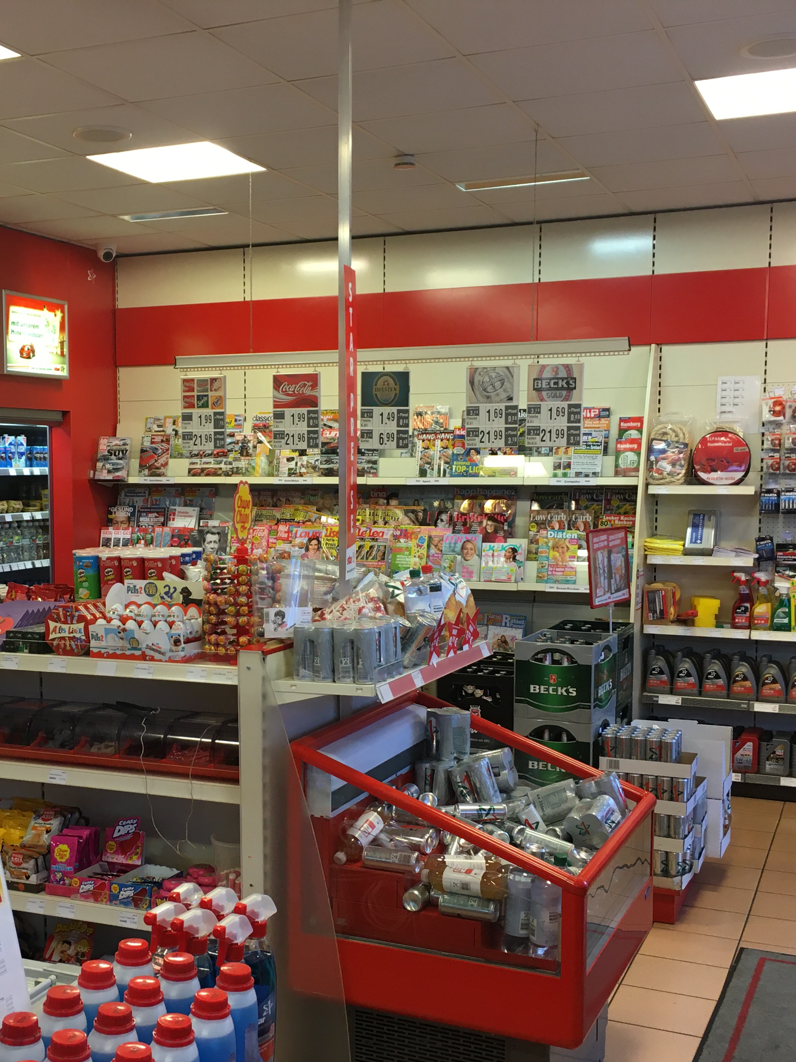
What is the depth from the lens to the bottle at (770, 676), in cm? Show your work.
Edge pixels: (771, 657), (768, 701)
Actual size across the view ≈ 22.7 cm
Size in the image = √((771 - 768)² + (701 - 657)²) = 44 px
Focal length ≈ 1320 px
Depth = focal length × actual size / size in the image = 1320 × 22.7 / 44 = 681.0 cm
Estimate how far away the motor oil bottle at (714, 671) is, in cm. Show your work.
Edge pixels: (716, 649), (713, 697)
Actual size across the view ≈ 24.8 cm
Size in the image = √((716 - 713)² + (697 - 649)²) = 48 px
Depth = focal length × actual size / size in the image = 1320 × 24.8 / 48 = 682.0 cm
